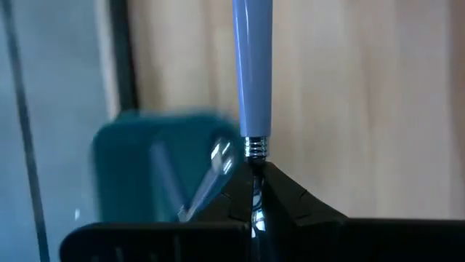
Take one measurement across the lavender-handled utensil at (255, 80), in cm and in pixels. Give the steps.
Physical size ≈ 1.4 cm
Edges: (237, 80), (271, 80)
Size in the image = 271 − 237 = 34 px
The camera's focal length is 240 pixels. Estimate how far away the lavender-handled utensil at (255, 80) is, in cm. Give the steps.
Distance from the camera = focal length × physical size ÷ size in the image = 240 × 1.4 ÷ 34 = 9.9 cm
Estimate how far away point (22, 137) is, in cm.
32.4
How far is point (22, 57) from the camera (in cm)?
31.1
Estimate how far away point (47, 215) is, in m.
0.327
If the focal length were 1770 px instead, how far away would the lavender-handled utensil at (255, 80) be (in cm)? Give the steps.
Distance from the camera = focal length × physical size ÷ size in the image = 1770 × 1.4 ÷ 34 = 72.9 cm
